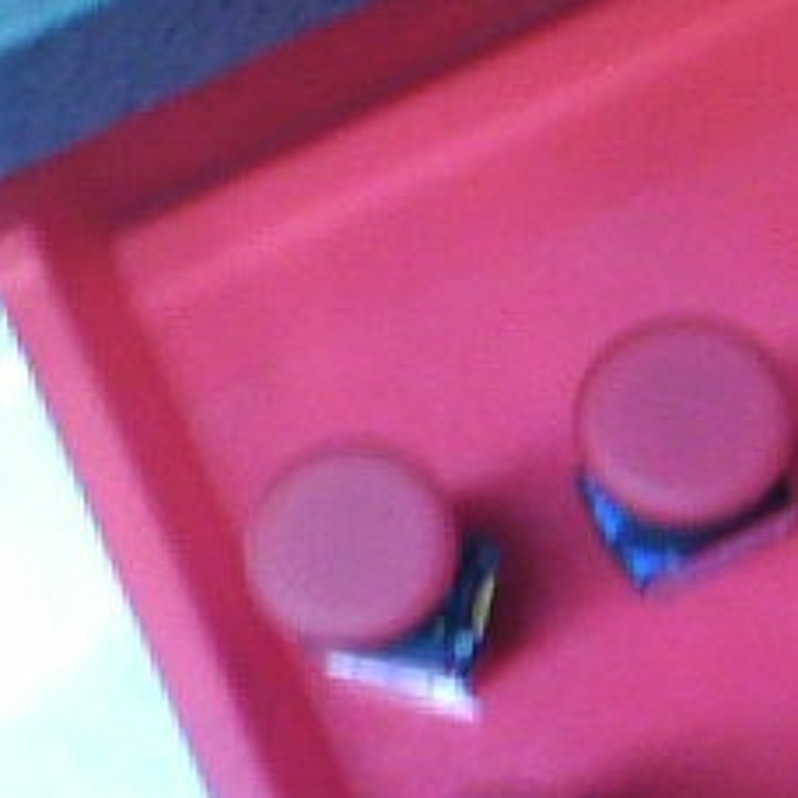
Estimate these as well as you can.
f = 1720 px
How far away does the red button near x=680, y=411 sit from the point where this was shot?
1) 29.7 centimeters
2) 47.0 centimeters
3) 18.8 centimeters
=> 1
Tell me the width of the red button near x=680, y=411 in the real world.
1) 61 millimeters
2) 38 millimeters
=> 2
